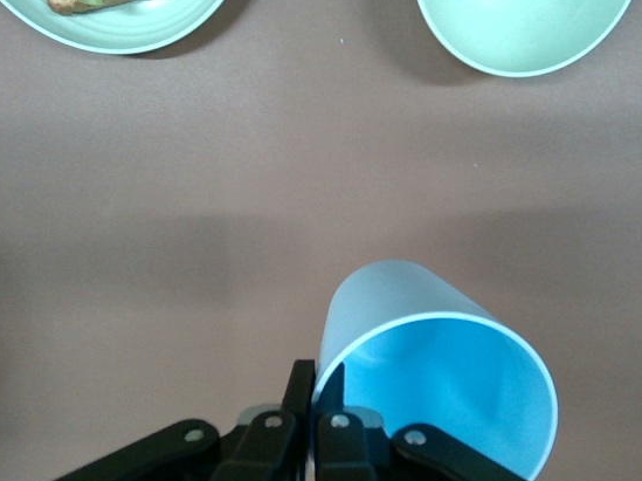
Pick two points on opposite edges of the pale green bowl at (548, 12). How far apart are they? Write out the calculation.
Physical size ≈ 12.1 cm
Edge pixels: (421, 12), (625, 12)
Size in pixels = 625 − 421 = 204 px
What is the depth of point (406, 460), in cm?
10.5
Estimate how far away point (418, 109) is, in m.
0.338
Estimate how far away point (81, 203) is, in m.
0.361
